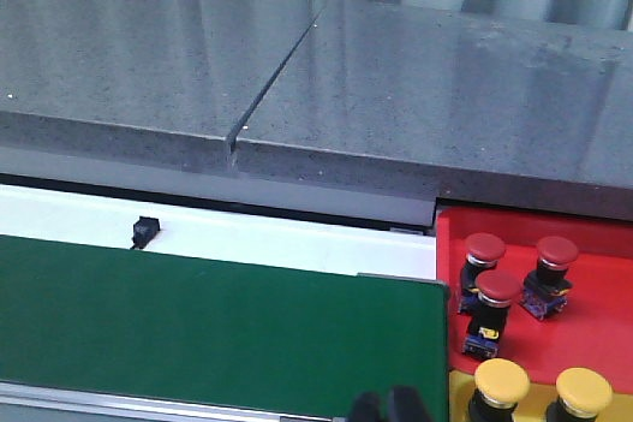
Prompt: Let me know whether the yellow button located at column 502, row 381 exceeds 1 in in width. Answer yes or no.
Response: Yes.

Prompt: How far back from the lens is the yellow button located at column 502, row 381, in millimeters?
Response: Approx. 409 mm.

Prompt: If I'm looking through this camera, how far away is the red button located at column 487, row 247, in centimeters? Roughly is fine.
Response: Approx. 53 cm.

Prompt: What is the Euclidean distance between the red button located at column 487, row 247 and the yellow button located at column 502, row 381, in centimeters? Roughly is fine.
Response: Approx. 16 cm.

